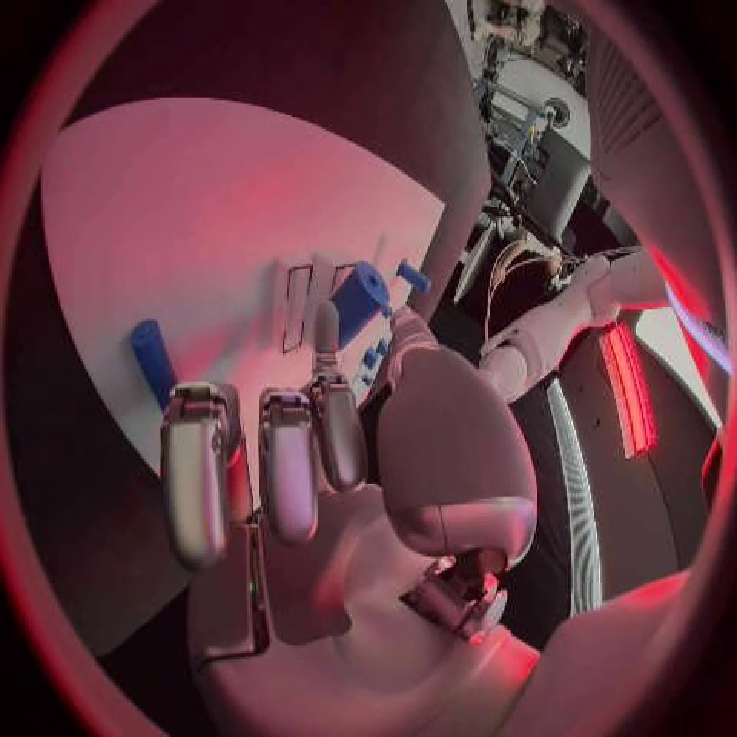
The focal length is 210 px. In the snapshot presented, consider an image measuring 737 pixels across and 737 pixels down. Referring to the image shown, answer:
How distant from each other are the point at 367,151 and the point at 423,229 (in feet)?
0.53

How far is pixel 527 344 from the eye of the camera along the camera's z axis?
312 millimetres

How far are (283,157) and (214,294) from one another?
0.07 metres

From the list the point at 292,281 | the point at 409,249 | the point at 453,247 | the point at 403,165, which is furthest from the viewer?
the point at 453,247

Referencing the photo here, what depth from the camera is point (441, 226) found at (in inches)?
12.27

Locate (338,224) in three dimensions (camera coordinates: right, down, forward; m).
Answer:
(-0.019, -0.084, 0.138)

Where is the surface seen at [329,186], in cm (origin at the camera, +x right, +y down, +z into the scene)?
(-2.2, -9.4, 11.3)

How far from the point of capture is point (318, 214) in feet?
0.39

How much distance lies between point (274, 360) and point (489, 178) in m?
0.64

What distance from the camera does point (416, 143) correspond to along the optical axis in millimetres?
149

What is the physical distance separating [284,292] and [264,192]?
1.93 inches

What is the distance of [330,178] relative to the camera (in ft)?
0.36

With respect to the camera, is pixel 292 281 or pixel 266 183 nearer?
pixel 266 183

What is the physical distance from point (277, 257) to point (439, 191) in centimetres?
24.8

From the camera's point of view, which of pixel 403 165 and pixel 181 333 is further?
pixel 403 165

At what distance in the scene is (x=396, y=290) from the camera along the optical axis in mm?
286

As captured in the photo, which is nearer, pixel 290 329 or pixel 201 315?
pixel 201 315

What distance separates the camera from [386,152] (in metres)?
0.13

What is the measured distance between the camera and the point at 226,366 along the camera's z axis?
120 mm

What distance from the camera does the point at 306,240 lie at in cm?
12.4

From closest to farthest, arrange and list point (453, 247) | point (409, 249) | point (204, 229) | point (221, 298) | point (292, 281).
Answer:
point (204, 229)
point (221, 298)
point (292, 281)
point (409, 249)
point (453, 247)

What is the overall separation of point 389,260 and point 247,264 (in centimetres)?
16.4

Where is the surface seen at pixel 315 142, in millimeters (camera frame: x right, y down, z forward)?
(-27, -102, 88)
